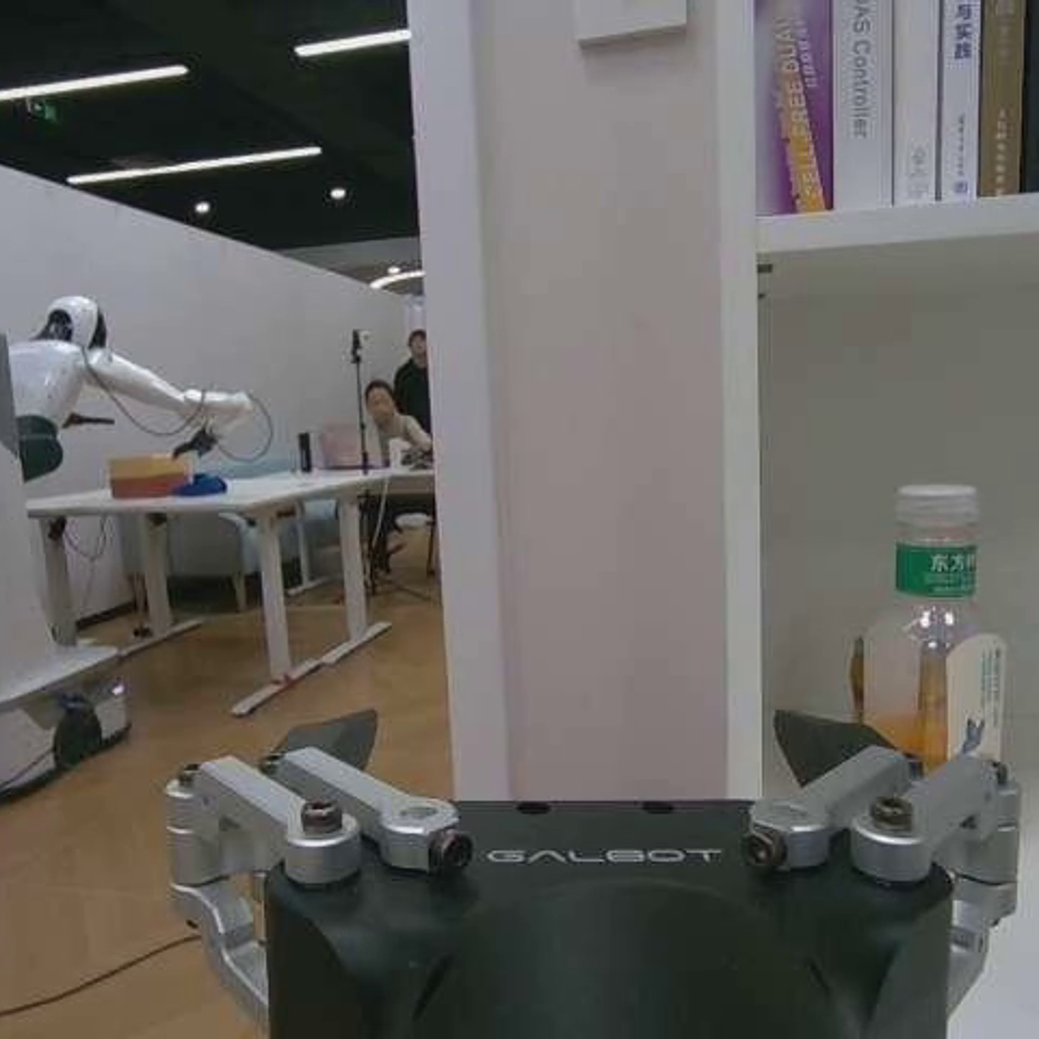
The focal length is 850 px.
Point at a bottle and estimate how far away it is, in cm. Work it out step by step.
Pixel: (931, 661)
Edges: (869, 627), (983, 627)
Size in the image = 983 − 869 = 114 px
Real size ≈ 5.9 cm
Depth = focal length × real size ÷ size in the image = 850 × 5.9 ÷ 114 = 44.0 cm
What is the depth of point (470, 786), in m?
0.780
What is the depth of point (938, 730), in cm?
44.3
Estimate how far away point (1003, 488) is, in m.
0.628
